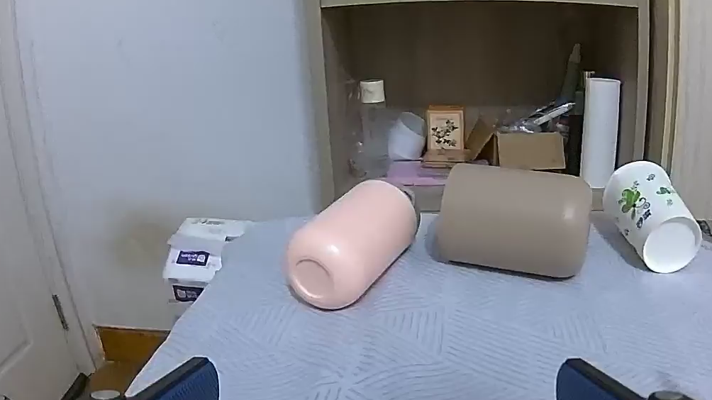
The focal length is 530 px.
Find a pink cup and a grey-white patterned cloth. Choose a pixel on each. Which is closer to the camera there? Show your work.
Pink cup: at (353, 241), depth ≈ 34.3 cm
Grey-white patterned cloth: at (420, 395), depth ≈ 27.2 cm
Compare the depths: 27.2 < 34.3
Answer: grey-white patterned cloth
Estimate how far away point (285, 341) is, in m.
0.324
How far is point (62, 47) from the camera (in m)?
1.089
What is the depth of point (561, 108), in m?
0.917
